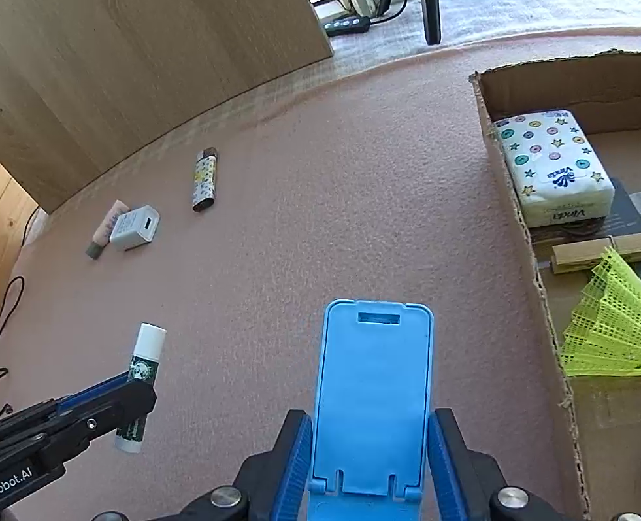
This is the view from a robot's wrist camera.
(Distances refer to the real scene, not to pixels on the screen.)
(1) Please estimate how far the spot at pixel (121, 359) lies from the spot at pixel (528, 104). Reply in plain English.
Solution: Around 371 millimeters.
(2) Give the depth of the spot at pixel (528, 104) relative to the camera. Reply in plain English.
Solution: I'd estimate 225 millimeters.
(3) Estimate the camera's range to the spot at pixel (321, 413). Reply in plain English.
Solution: That's 115 millimeters.
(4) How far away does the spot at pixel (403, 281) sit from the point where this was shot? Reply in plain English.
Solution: Its depth is about 238 millimeters.
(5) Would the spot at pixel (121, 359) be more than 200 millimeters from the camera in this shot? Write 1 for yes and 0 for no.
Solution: 1
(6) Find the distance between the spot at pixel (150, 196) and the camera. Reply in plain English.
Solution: Roughly 435 millimeters from the viewpoint.
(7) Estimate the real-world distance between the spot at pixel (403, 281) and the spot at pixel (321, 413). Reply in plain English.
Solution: roughly 136 millimeters
